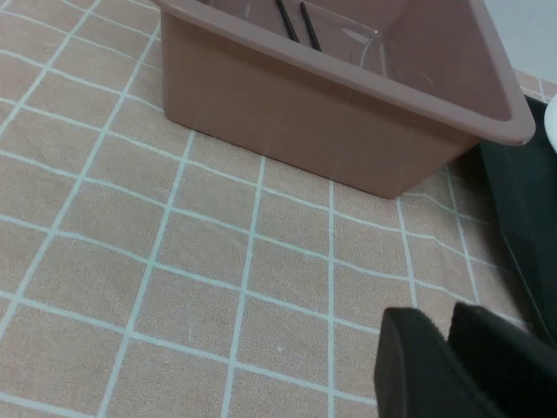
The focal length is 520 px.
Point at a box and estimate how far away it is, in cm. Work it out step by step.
Position in the image: (300, 110)
Opposite edges: (163, 98), (524, 98)
Span in pixels = 524 - 163 = 361 px
True span ≈ 20.4 cm
Distance = focal length * true span / span in pixels = 520 * 20.4 / 361 = 29.4 cm
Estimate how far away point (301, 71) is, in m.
0.260
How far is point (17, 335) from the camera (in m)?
0.205
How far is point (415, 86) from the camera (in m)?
0.399
